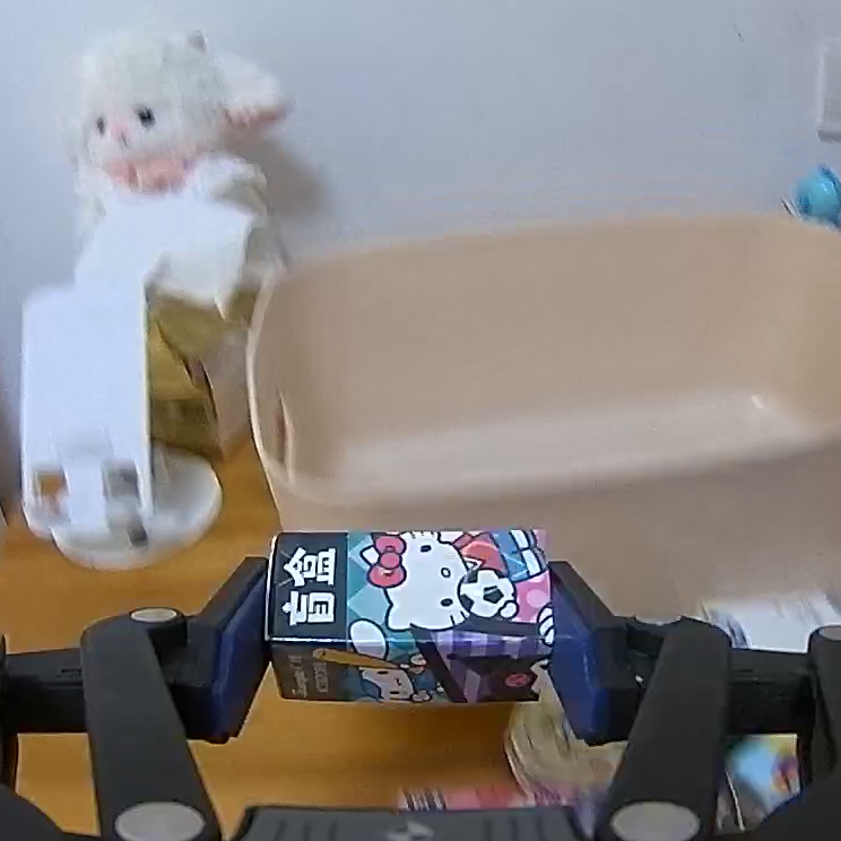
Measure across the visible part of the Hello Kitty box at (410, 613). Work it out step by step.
True span ≈ 3.0 cm
Endpoints: (410, 532), (410, 705)
Span in pixels = 705 − 532 = 173 px
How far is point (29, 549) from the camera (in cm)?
41.1
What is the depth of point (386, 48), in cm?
63.2
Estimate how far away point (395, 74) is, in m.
0.643
